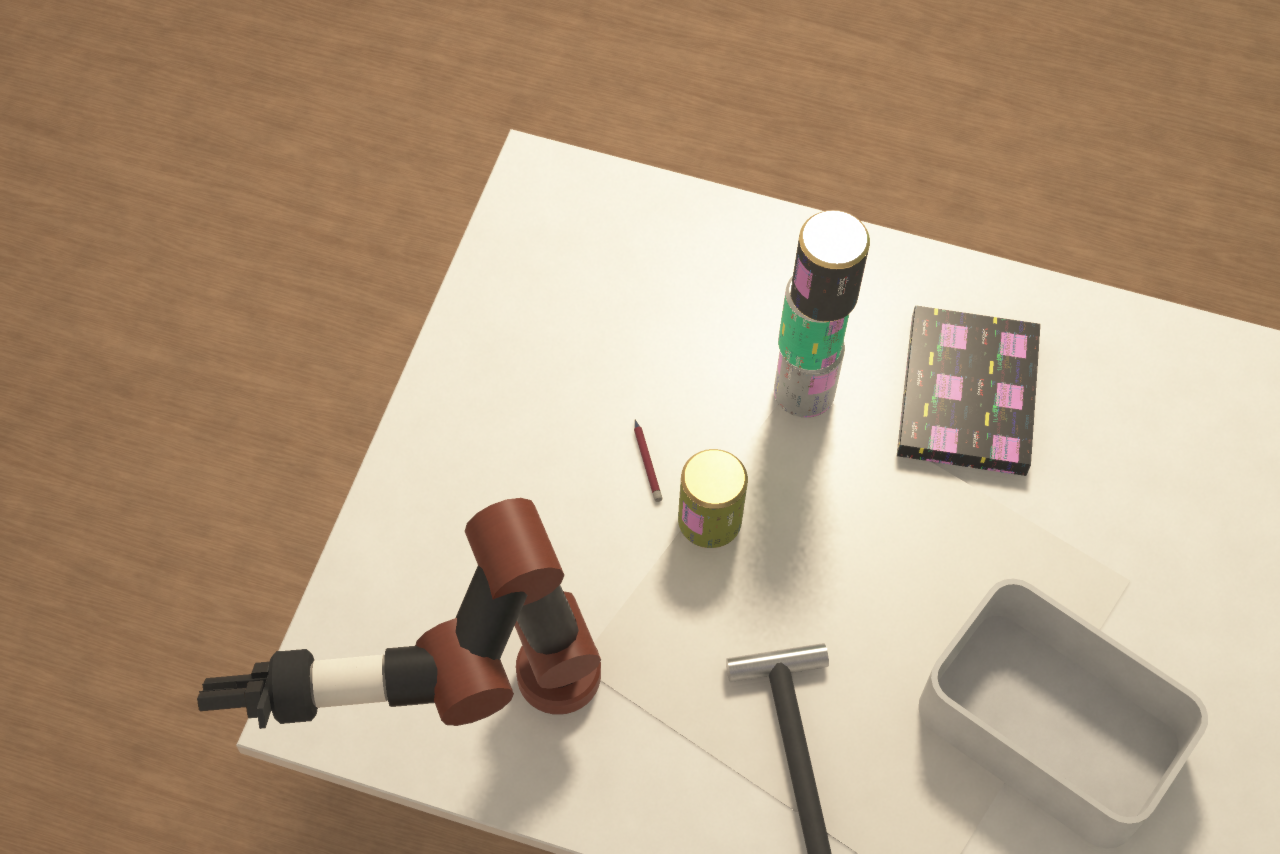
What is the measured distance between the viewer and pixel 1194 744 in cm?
184.0

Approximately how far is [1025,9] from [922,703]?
216.9cm

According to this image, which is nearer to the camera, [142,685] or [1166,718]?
[1166,718]

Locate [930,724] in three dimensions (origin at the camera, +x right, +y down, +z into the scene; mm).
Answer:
(314, 322, 1928)

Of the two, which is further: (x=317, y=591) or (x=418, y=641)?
(x=317, y=591)

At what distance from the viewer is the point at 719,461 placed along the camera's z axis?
197.0 centimetres

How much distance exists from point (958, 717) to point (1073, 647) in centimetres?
17.7

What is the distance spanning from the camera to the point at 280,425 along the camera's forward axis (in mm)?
3186

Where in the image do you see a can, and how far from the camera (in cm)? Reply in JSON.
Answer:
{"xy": [829, 265], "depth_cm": 183.7}

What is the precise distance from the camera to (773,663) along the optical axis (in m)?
1.95

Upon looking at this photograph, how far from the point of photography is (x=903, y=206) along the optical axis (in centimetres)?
344.0

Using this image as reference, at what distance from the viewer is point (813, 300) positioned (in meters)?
1.90

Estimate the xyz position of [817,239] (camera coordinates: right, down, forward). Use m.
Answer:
(0.184, -0.195, 1.850)

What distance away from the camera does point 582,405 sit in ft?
6.99

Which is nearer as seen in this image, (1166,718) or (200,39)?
(1166,718)

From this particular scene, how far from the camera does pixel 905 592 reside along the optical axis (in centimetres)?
201.7

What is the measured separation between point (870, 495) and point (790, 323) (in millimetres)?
245

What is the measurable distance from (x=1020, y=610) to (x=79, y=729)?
1.66m
